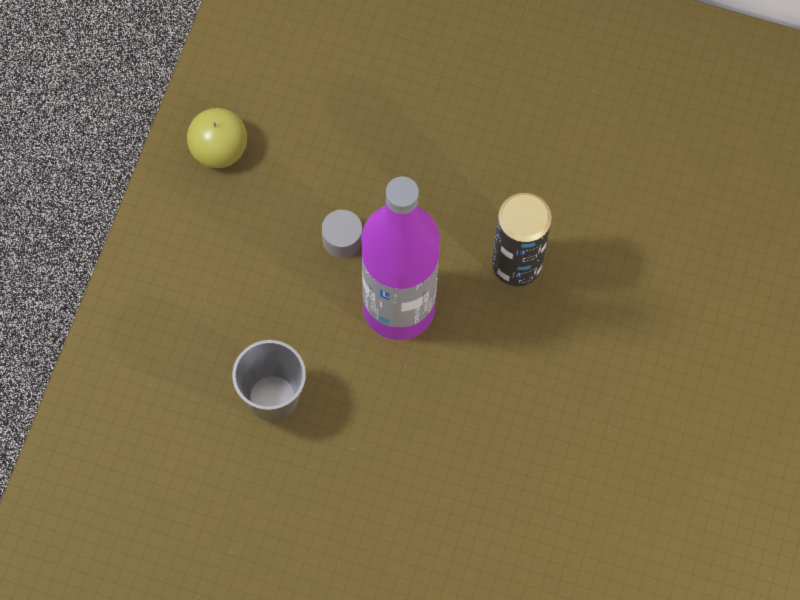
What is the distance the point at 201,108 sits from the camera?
2275 mm

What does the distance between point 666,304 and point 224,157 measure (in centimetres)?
49.2

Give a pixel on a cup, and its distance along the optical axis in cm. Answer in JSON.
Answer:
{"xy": [269, 379], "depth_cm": 216.2}

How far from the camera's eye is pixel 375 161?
88.79 inches

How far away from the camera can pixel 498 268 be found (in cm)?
218.1

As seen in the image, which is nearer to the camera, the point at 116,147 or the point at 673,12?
the point at 673,12

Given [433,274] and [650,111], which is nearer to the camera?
[433,274]

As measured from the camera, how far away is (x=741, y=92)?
2.29m

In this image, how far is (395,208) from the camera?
1.92 meters

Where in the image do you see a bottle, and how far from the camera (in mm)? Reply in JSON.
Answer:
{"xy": [400, 264], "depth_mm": 1998}

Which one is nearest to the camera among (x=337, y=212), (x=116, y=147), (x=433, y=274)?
(x=433, y=274)

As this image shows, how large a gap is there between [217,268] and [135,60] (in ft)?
3.58

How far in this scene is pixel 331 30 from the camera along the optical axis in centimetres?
231.1

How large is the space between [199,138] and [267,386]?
0.27 metres

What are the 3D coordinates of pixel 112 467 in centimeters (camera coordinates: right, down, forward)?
(-29.4, 17.1, 213.2)

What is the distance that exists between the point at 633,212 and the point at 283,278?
1.251 ft

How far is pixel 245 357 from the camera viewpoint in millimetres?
2103

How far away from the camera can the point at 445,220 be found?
2232 millimetres

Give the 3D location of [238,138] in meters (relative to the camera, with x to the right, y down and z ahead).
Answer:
(-0.171, -0.171, 2.210)
